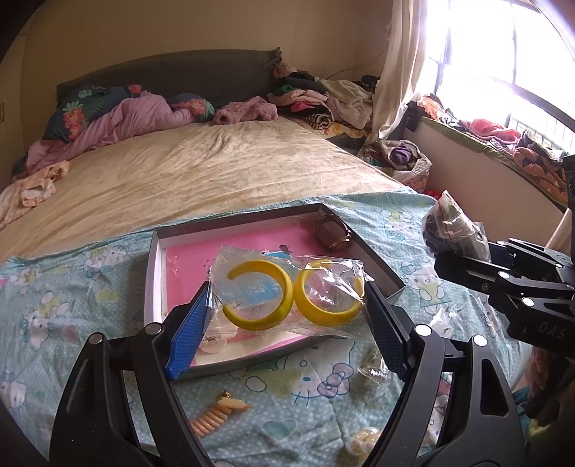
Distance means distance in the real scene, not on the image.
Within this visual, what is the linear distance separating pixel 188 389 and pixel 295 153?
30.39 inches

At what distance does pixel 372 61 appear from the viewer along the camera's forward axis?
1605 mm

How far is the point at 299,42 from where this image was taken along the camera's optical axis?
5.399 ft

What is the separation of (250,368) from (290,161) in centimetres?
64.0

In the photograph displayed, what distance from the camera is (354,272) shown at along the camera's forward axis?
0.367ft

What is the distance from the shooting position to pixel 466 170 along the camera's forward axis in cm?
121.8

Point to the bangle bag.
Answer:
(287, 291)

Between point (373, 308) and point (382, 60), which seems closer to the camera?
point (373, 308)

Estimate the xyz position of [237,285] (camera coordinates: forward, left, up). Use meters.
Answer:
(0.100, 0.023, -0.026)

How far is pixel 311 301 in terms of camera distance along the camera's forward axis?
0.318 feet

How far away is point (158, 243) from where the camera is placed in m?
0.30

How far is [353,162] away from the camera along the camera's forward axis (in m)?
0.77

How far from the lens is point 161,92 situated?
4.197 feet

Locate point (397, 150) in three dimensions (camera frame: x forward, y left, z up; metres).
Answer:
(1.382, -0.795, 0.567)

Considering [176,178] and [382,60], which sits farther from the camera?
[382,60]

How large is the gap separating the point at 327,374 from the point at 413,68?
1.95 m

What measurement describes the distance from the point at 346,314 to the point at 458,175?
1822 mm

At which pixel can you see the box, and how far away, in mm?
[380, 272], 290 mm

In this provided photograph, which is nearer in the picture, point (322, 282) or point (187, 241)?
point (322, 282)
